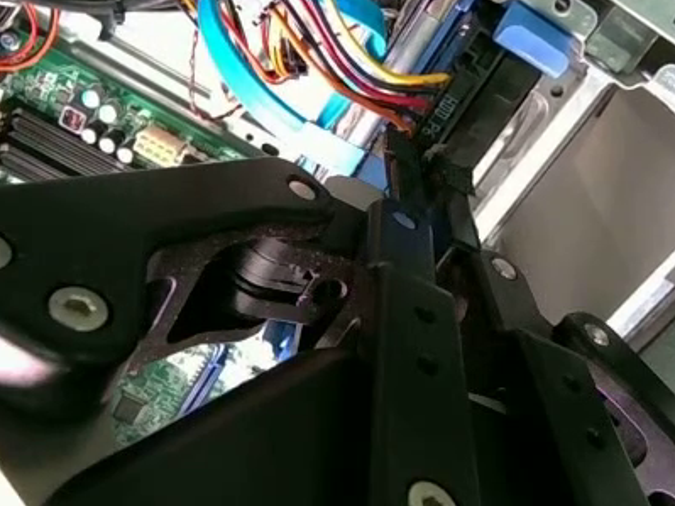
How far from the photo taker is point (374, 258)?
107 mm

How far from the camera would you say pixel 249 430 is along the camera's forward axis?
74 millimetres

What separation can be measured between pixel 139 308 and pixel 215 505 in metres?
0.02

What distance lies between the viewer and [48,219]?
80 millimetres

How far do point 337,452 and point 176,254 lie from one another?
0.03 m

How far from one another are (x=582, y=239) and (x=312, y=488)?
20.8 centimetres

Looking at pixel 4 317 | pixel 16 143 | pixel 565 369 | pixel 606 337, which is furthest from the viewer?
pixel 16 143

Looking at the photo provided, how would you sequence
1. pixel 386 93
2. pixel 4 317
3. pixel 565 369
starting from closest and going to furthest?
pixel 4 317, pixel 565 369, pixel 386 93

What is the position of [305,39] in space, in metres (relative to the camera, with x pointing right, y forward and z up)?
(-0.007, 0.144, 0.046)

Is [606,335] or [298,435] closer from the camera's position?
[298,435]

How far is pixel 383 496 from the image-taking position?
63mm

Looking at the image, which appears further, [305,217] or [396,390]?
[305,217]

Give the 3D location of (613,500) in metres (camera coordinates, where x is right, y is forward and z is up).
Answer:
(0.031, 0.075, -0.028)

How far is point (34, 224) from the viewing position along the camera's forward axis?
0.256 ft

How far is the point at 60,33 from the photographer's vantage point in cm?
31.1

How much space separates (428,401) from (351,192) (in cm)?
6.2

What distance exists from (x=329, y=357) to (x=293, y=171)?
0.129 feet

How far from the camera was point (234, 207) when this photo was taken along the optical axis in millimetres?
98

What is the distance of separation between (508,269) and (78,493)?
9.1cm

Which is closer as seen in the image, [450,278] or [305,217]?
[305,217]

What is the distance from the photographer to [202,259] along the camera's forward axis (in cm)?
9.6

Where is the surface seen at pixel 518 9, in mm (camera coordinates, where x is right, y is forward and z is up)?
(40, 142, 53)

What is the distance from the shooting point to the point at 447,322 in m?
0.09
